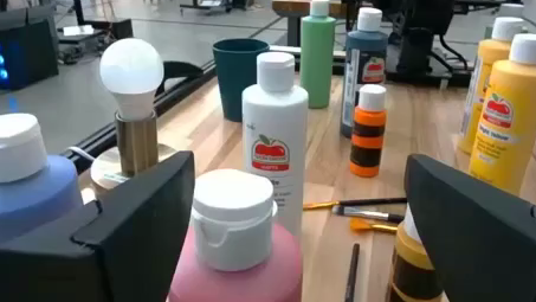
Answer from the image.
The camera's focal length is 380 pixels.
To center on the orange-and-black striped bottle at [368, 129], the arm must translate right.
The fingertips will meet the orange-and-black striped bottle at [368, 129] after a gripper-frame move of 8.5 cm to the right, 8.5 cm down and 24.0 cm forward.
